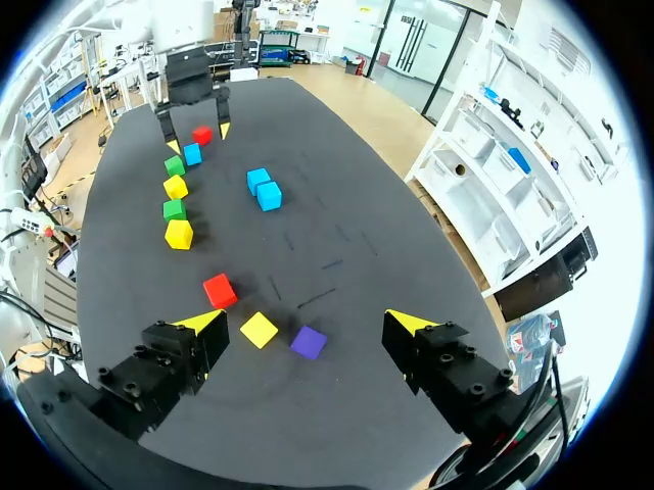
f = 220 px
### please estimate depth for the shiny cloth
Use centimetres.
not in the image

### In the actual world, pixel (315, 323) is how far from pixel (401, 103) in centimetres?
357.1

### Is the purple cube less than 40 centimetres from the camera? Write 1 for yes and 0 for no.
1

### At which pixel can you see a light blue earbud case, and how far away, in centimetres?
light blue earbud case not found

### What is the true 3D distance from pixel (326, 123) to pixel (176, 177) in centimetres?
39.7

